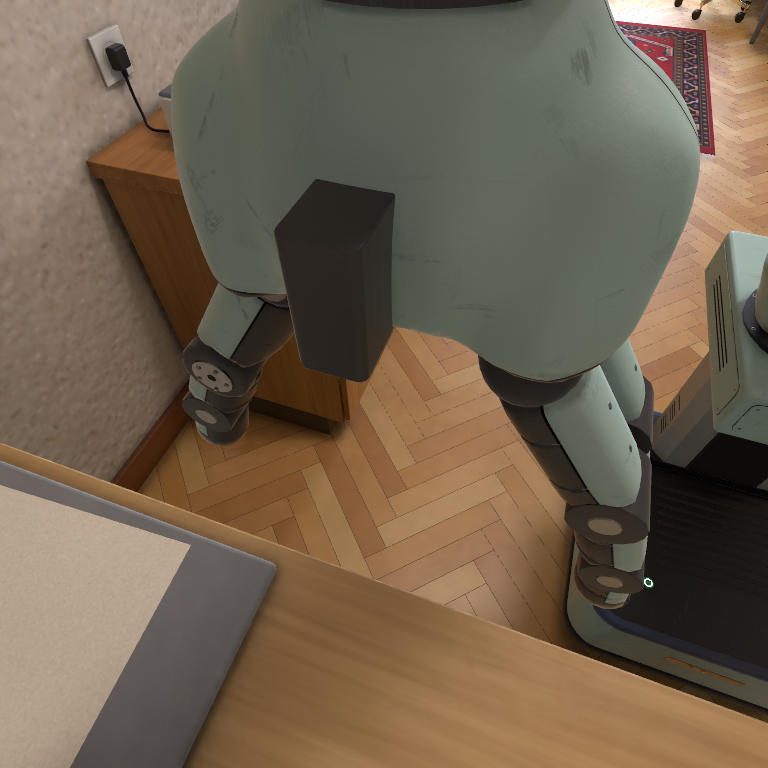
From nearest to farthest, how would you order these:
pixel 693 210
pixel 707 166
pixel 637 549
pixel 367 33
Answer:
pixel 367 33 → pixel 637 549 → pixel 693 210 → pixel 707 166

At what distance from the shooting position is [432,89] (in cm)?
7.2

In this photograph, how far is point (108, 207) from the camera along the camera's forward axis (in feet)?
3.535

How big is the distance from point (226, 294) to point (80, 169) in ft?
3.541

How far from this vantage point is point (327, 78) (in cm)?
7.5

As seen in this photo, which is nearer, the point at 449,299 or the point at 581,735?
the point at 449,299

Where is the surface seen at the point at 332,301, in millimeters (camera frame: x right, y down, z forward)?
(-8, -13, 81)

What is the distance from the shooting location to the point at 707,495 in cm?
110.1

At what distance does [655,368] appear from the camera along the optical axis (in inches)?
65.47

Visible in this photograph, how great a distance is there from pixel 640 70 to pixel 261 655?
49.3cm

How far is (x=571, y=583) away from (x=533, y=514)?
24.0 cm

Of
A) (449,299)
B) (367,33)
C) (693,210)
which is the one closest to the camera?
(367,33)

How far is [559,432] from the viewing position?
12.2cm

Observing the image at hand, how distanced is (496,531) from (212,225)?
132.7 centimetres

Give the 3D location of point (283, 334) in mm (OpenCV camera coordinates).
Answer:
(-32, -16, 161)

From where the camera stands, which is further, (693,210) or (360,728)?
(693,210)

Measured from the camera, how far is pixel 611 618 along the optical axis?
37.33 inches

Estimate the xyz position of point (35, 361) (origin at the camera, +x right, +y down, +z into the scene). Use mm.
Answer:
(-699, -45, 1007)

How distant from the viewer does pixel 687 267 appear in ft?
6.505

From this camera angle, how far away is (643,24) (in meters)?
3.694

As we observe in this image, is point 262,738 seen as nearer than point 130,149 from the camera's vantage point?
Yes

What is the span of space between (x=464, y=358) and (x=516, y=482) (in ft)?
1.553

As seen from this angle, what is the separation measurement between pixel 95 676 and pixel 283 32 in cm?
51.4
